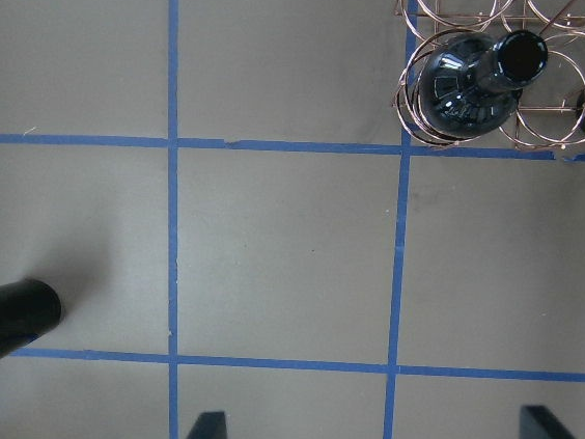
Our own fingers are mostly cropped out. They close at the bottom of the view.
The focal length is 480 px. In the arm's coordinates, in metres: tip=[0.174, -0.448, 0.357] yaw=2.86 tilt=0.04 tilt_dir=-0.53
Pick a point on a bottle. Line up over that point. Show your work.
Bottle: at (473, 78)
Where the gripper would land: (359, 267)
Gap right in the image ≈ 0.070 m
Gap up in the image ≈ 0.145 m
Image right, in the arm's axes = (cos(yaw), sin(yaw)) = (cos(2.86), sin(2.86)) = (-0.961, 0.278)
Image up, in the arm's axes = (-sin(yaw), cos(yaw)) = (-0.278, -0.961)
Move = gap right × image right + gap up × image up = 0.070 × (-0.961, 0.278) + 0.145 × (-0.278, -0.961) = (-0.108, -0.120) m
Target = tip + move = (0.174, -0.448) + (-0.108, -0.120) = (0.066, -0.568) m
Distance to move = √((-0.108)² + (-0.120)²) = 0.161 m
Lined up before moving (within 0.02 m)? 0.161 ≥ 0.02, so no
